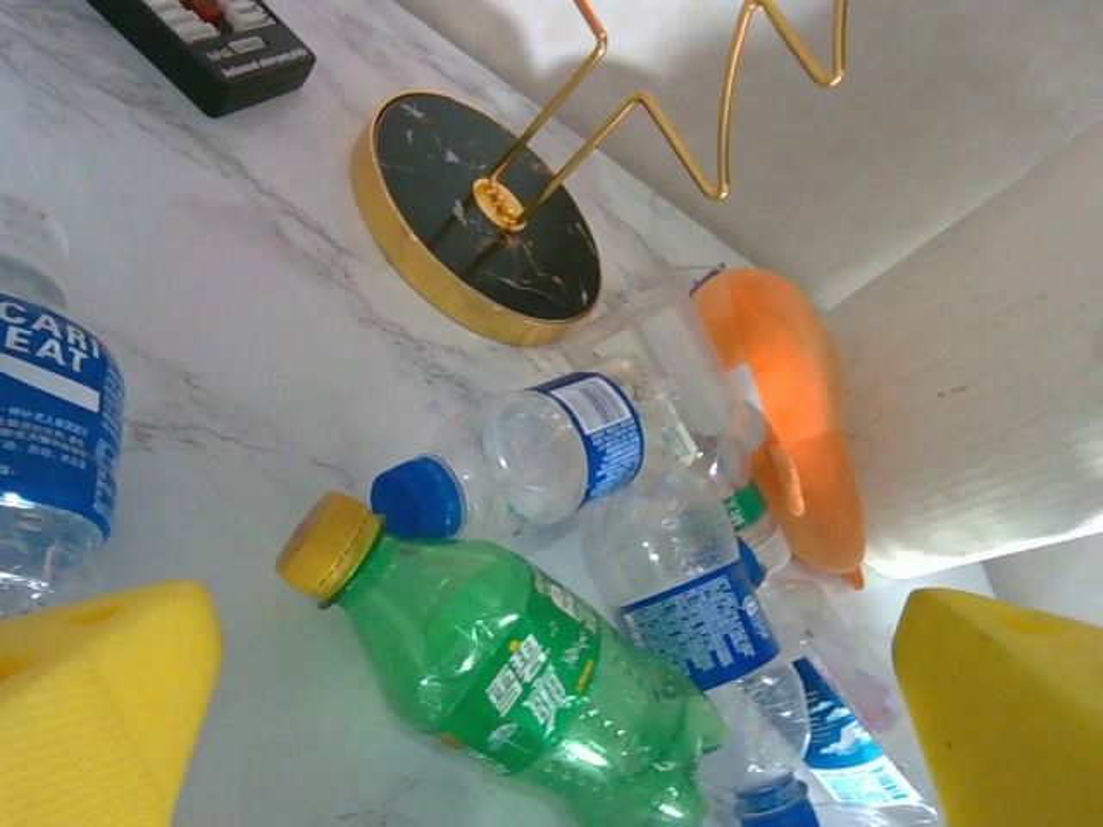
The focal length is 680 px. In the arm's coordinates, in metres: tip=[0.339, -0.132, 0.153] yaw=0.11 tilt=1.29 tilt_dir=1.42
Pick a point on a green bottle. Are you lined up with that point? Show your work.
Green bottle: at (517, 672)
Going straight down, the gripper lands at: (213, 765)
Gap right in the picture ~ 0.060 m
Gap up in the picture ~ 0.026 m
Picture right, in the arm's axes = (cos(yaw), sin(yaw)) = (cos(0.11), sin(0.11)) = (0.994, 0.110)
Picture up, in the arm's axes = (-sin(yaw), cos(yaw)) = (-0.110, 0.994)
Move = gap right * picture right + gap up * picture up = 0.060 * (0.994, 0.110) + 0.026 * (-0.110, 0.994) = (0.057, 0.032) m
Target = tip + move = (0.339, -0.132) + (0.057, 0.032) = (0.396, -0.100) m
Length of the move = sqrt(0.057**2 + 0.032**2) = 0.065 m
Lined up (within 0.02 m)? 0.065 >= 0.02, so no
